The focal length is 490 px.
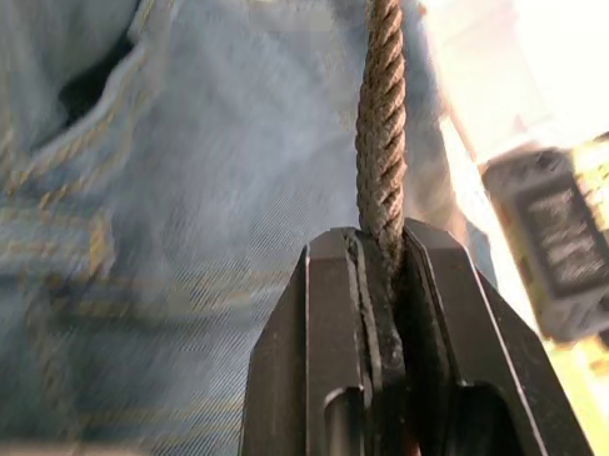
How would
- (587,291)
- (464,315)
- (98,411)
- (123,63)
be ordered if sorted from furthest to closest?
(587,291) > (123,63) > (98,411) > (464,315)

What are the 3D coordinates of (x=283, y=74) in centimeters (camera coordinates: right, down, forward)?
(-1.0, -7.4, 23.9)

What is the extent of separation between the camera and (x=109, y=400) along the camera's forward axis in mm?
110

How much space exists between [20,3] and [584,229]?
528 millimetres

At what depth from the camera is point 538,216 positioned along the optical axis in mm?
521

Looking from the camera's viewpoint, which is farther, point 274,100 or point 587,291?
point 587,291

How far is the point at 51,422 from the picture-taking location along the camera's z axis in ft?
0.328

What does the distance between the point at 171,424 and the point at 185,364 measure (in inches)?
0.60

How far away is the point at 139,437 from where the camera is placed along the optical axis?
4.31 inches

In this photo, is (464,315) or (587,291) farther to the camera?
(587,291)

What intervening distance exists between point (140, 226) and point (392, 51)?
0.083m

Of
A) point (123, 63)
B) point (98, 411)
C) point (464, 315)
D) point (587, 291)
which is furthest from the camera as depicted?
point (587, 291)

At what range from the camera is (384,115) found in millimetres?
85

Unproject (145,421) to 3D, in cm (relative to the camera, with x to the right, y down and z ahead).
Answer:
(-3.7, 4.5, 11.2)

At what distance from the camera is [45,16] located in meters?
0.142

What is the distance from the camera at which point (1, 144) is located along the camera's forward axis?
111 mm

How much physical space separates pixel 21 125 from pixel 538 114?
517 millimetres

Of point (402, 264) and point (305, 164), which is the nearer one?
point (402, 264)

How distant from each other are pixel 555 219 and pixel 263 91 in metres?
0.417

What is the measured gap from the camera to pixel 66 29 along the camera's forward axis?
0.488ft

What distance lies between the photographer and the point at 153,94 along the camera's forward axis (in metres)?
0.164

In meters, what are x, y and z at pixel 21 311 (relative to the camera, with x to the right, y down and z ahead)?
(-0.060, 0.018, 0.105)

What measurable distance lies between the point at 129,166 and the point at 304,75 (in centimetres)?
13.8
